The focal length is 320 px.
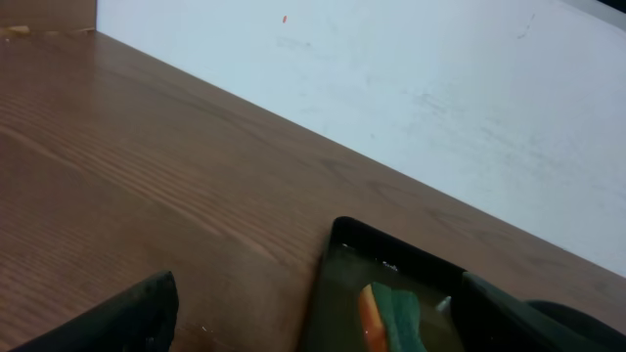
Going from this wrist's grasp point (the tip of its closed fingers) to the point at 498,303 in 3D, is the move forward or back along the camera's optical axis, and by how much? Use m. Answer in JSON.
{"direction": "back", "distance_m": 0.021}

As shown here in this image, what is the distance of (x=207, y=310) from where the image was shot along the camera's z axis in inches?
9.80

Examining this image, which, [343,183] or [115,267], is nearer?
[115,267]

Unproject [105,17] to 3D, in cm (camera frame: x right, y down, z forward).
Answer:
(-39.5, -29.9, 58.7)

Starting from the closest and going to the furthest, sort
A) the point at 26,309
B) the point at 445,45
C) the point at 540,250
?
1. the point at 26,309
2. the point at 445,45
3. the point at 540,250

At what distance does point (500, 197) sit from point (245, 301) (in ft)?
1.750

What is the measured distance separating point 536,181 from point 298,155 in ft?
1.433

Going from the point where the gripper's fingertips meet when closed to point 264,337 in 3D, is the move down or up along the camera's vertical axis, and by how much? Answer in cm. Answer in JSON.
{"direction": "down", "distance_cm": 9.3}

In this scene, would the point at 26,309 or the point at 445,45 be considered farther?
the point at 445,45

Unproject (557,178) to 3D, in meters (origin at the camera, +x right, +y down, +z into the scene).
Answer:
(0.434, 0.003, 0.567)

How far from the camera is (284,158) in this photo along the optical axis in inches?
19.12

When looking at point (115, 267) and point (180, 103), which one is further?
point (180, 103)

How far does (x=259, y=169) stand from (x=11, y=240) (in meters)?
0.259

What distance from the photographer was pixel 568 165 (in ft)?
1.810

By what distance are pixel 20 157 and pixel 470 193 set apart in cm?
65.8

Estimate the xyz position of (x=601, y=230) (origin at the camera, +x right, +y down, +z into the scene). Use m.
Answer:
(0.544, 0.102, 0.601)

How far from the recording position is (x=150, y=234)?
285 mm

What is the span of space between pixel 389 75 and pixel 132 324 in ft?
1.734

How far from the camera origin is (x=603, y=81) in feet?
1.579

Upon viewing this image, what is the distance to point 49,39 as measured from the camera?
502mm

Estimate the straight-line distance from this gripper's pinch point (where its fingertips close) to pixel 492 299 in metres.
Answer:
0.048

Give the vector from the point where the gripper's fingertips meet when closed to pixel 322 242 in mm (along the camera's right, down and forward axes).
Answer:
(8, 42, 271)

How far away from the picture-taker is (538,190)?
22.94 inches

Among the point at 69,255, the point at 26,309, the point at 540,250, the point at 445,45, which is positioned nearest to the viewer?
the point at 26,309

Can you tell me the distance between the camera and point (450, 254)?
0.451 m

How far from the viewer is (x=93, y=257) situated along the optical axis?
247 mm

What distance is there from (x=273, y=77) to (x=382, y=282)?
1.311 ft
